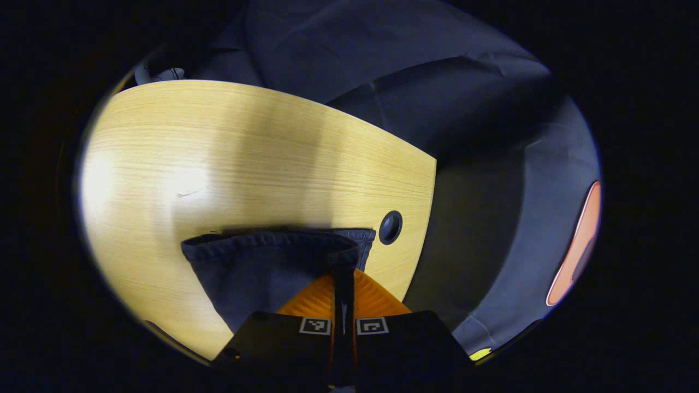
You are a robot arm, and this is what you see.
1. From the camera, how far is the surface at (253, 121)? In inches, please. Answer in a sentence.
The surface at (253, 121) appears at a camera distance of 5in.
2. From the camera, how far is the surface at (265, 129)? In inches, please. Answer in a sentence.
The surface at (265, 129) appears at a camera distance of 5in.
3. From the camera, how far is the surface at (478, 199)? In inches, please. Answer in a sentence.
The surface at (478, 199) appears at a camera distance of 10in.
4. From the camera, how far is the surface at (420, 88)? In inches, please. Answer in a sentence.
The surface at (420, 88) appears at a camera distance of 11in.
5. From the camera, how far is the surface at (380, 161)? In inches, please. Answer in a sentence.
The surface at (380, 161) appears at a camera distance of 8in.
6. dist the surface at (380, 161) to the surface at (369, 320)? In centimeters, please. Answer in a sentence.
The 3D distance between the surface at (380, 161) and the surface at (369, 320) comes to 19cm.
